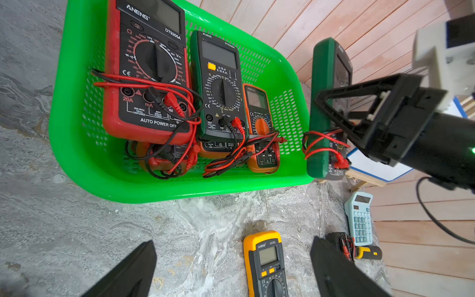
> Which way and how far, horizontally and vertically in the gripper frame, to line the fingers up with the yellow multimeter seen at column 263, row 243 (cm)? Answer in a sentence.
To center the yellow multimeter seen at column 263, row 243 on the tool axis, the gripper moves 5.0 cm right and 16.7 cm down.
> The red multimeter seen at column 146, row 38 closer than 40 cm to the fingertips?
yes
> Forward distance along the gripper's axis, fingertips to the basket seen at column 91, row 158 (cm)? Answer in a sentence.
Moving straight along its axis, the tool tip reaches the level of the basket seen at column 91, row 158 after 6.6 cm.
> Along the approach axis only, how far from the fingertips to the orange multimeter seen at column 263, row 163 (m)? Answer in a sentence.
Projected onto the approach axis, the distance from the fingertips to the orange multimeter seen at column 263, row 163 comes to 0.211 m.
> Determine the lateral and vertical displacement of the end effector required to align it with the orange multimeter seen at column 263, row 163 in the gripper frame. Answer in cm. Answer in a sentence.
To center the orange multimeter seen at column 263, row 163 on the tool axis, the gripper moves 5.7 cm right and 7.3 cm down.
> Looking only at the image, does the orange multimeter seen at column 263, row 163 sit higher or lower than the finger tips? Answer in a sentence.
The orange multimeter seen at column 263, row 163 is higher in the image.
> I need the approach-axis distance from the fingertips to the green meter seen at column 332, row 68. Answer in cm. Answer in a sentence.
Looking down the gripper's axis, the fingertips are behind the green meter seen at column 332, row 68 by 16.2 cm.
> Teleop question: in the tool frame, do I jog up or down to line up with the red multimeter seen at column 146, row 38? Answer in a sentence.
For pointing at the red multimeter seen at column 146, row 38, the required vertical shift in the tool frame is up.
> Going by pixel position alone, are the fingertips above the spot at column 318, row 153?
No.
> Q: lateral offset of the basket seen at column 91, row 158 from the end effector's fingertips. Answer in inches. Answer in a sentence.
To be in line with the basket seen at column 91, row 158, the fingertips should slide 4.9 in left.
